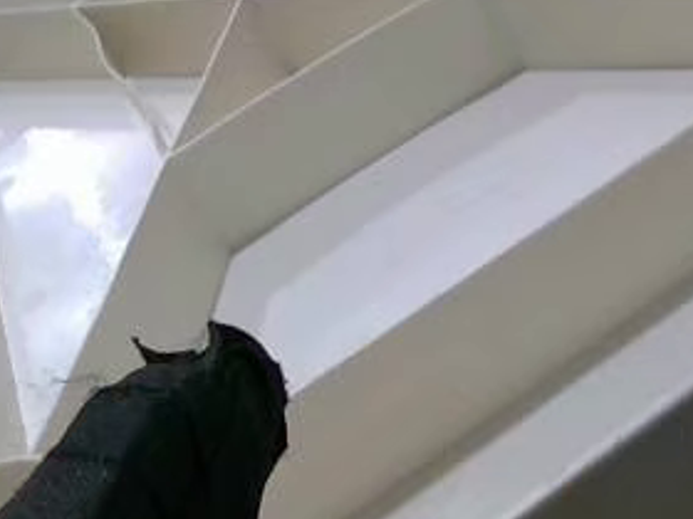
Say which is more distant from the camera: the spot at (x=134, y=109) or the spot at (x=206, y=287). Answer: the spot at (x=134, y=109)
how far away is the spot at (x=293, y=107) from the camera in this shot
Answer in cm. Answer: 25.7 cm
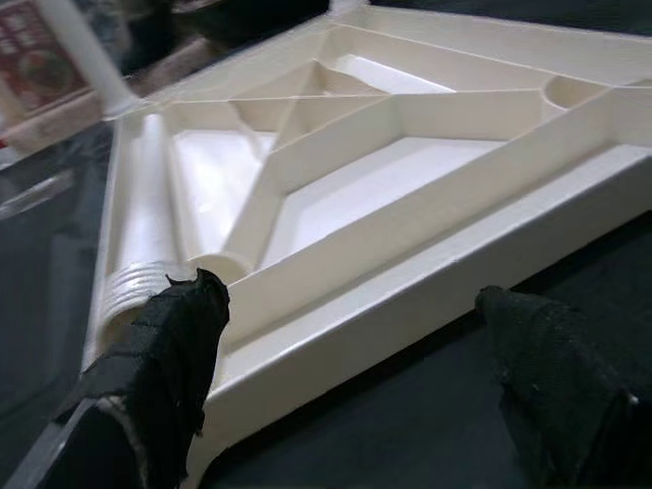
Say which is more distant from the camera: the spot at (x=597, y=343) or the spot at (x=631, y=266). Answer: the spot at (x=631, y=266)
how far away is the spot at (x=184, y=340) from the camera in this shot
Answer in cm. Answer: 7.7 cm
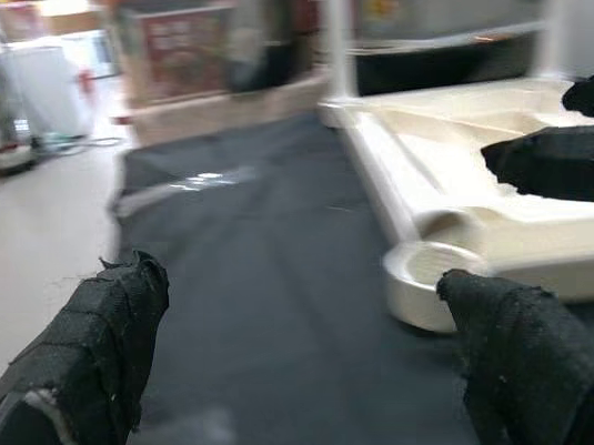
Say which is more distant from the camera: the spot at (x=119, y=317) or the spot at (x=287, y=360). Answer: the spot at (x=287, y=360)
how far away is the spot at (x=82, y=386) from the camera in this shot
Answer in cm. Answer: 6.5 cm
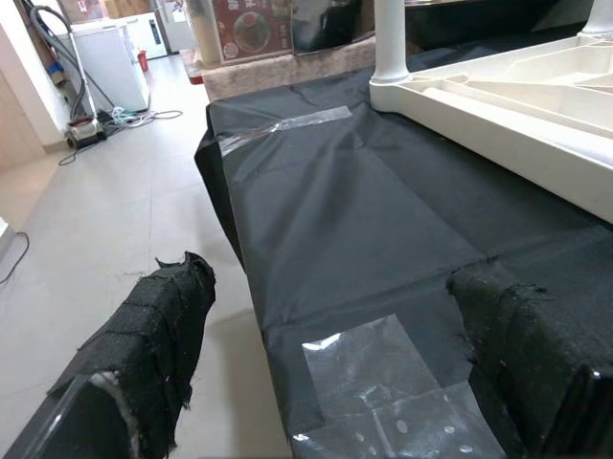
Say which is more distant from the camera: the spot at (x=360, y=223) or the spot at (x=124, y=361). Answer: the spot at (x=360, y=223)
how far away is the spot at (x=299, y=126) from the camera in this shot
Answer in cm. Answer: 49.6 cm
